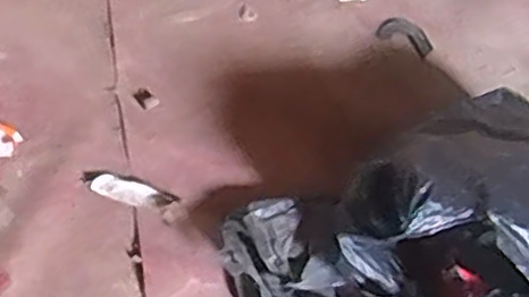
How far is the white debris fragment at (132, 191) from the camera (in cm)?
83.8
